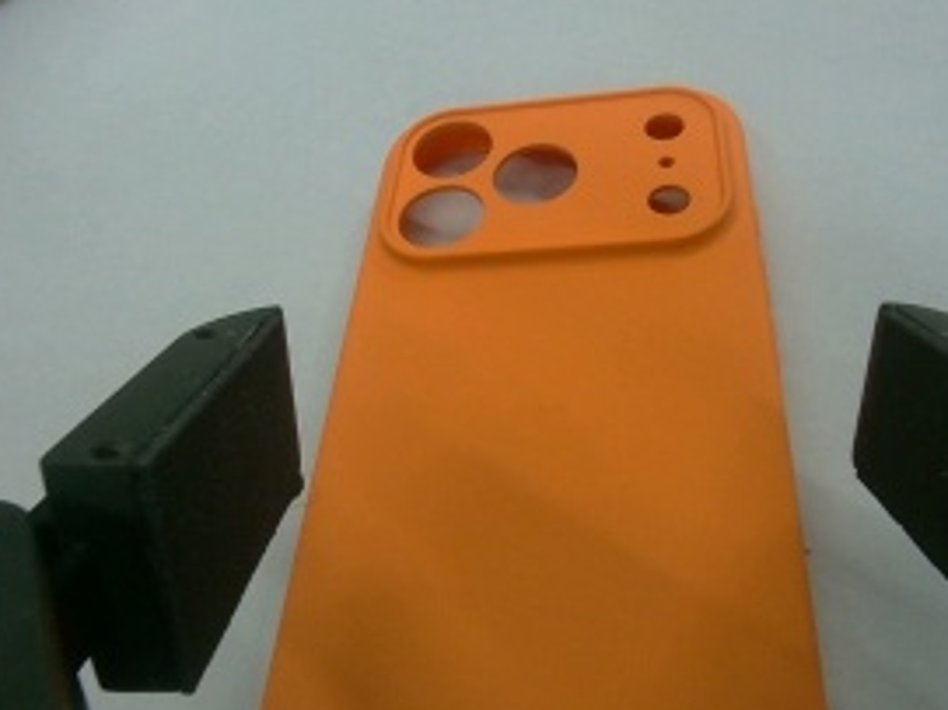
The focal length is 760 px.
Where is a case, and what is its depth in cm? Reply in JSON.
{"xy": [571, 473], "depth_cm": 11.2}
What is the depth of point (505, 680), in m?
0.098
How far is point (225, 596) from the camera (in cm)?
8.2
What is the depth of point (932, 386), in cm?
8.5
